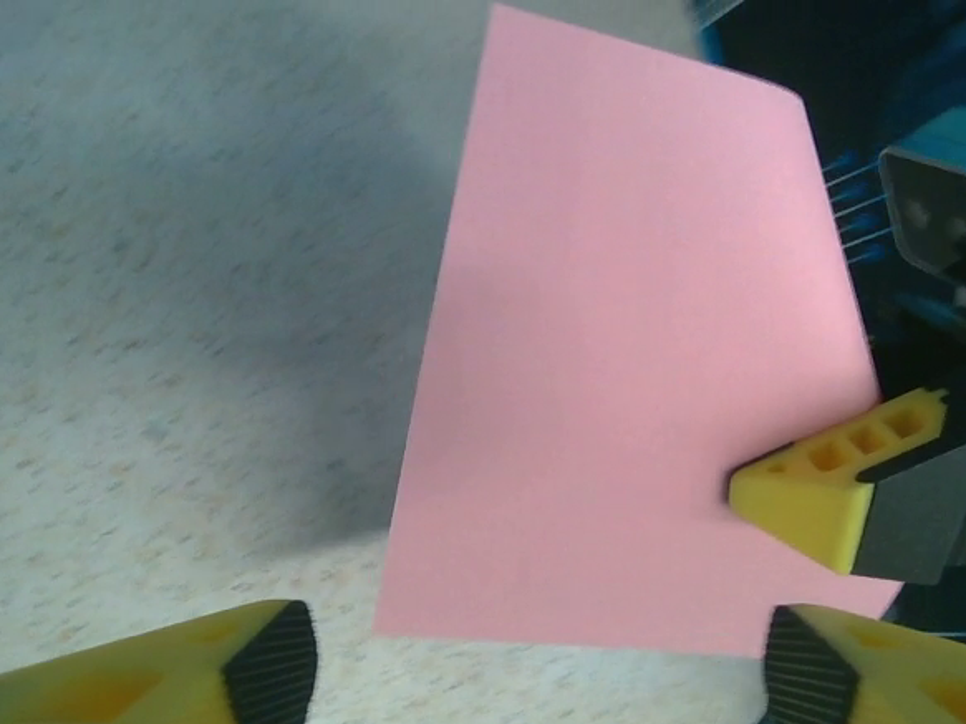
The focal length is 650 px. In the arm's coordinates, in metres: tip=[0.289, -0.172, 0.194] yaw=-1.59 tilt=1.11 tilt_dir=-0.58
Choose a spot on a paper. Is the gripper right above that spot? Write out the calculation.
Paper: at (630, 348)
Spot straight below the gripper: (138, 642)
Offset right in the picture: about 0.057 m
Offset up in the picture: about 0.072 m
Picture right, in the arm's axes = (cos(yaw), sin(yaw)) = (cos(-1.59), sin(-1.59)) = (-0.019, -1.000)
Picture up, in the arm's axes = (-sin(yaw), cos(yaw)) = (1.000, -0.019)
Move = offset right * picture right + offset up * picture up = 0.057 * (-0.019, -1.000) + 0.072 * (1.000, -0.019) = (0.071, -0.058) m
Goal = tip + move = (0.289, -0.172) + (0.071, -0.058) = (0.360, -0.230) m
Distance to move = sqrt(0.071^2 + (-0.058)^2) = 0.092 m
Lined up (within 0.02 m)? 0.092 >= 0.02, so no
